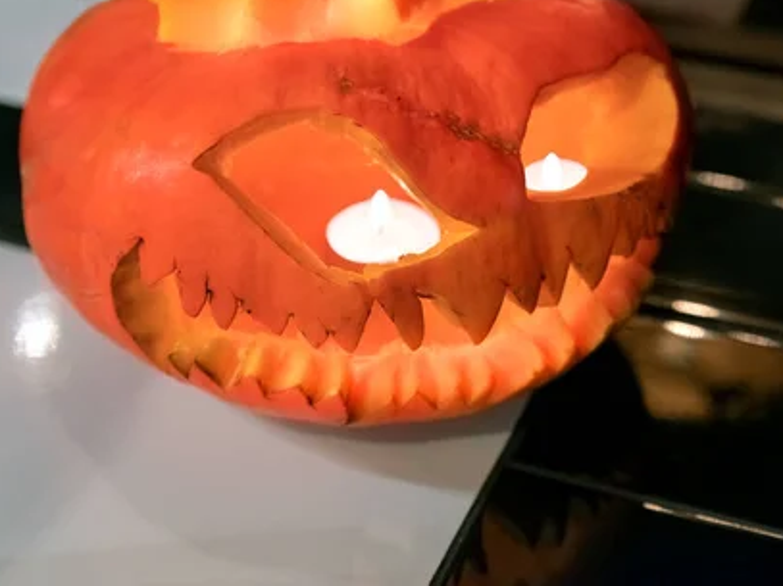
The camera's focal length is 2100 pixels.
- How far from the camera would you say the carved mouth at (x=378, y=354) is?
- roughly 68.9 centimeters
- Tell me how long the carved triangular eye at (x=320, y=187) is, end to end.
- roughly 9.2 centimeters
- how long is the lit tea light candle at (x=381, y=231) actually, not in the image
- roughly 3.7 centimeters
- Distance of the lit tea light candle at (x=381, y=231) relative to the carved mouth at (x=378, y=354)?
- roughly 4.5 centimeters
